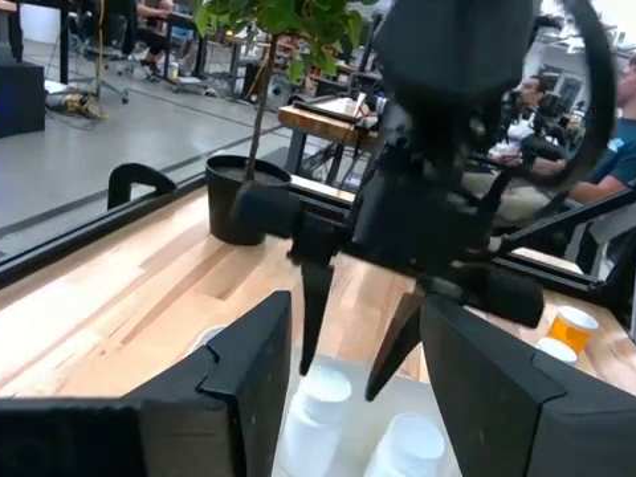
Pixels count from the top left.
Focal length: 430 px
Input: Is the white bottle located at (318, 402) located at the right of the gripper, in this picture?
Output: no
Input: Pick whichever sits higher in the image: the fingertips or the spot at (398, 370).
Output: the fingertips
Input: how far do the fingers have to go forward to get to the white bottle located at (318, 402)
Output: 13.5 centimeters
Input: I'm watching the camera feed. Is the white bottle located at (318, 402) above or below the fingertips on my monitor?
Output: below
